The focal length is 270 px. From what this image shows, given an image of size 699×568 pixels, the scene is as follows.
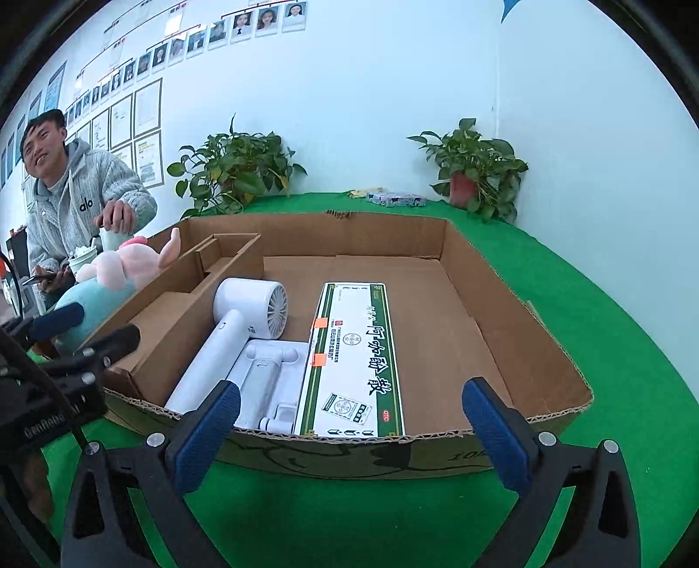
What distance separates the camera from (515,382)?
0.659ft

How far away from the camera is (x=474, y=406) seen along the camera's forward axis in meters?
0.095

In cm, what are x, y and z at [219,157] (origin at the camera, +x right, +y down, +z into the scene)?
(-58.5, -62.4, 95.2)

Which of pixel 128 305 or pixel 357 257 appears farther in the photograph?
pixel 357 257

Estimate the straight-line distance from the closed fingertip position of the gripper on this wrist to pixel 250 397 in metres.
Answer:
0.104

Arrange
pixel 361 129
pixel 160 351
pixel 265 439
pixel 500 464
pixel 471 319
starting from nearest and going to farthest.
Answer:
1. pixel 500 464
2. pixel 265 439
3. pixel 160 351
4. pixel 471 319
5. pixel 361 129

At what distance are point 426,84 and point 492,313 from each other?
4.125 ft

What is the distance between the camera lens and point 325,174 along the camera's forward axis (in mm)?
1206

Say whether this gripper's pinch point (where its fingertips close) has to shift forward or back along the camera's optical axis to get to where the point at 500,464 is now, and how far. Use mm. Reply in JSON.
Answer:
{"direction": "back", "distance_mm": 63}

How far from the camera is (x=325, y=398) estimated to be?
172 mm

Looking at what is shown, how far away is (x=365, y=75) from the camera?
947 millimetres

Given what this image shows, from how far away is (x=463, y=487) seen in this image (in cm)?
13.9

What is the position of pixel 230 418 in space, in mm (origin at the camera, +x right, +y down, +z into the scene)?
(-50, 48, 95)

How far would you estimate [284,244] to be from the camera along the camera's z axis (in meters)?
0.449

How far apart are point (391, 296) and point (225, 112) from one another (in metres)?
1.410

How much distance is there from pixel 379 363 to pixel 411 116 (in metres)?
1.264

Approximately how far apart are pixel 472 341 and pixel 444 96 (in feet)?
4.136

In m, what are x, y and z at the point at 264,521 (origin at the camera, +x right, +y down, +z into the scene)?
(-0.054, 0.135, 0.116)

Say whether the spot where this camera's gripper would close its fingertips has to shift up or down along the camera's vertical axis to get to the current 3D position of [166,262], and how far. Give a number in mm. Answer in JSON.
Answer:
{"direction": "up", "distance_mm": 82}

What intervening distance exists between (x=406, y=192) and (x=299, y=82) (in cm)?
78.6

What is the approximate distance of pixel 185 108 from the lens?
1.015m

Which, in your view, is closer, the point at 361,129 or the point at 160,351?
the point at 160,351

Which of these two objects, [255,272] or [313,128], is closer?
[255,272]

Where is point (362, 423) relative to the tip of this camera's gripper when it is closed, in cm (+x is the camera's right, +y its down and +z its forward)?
(0.4, 4.0, 2.7)

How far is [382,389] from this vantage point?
0.180m

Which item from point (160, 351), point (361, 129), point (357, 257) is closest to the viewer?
point (160, 351)

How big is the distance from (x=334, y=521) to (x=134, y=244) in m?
0.333
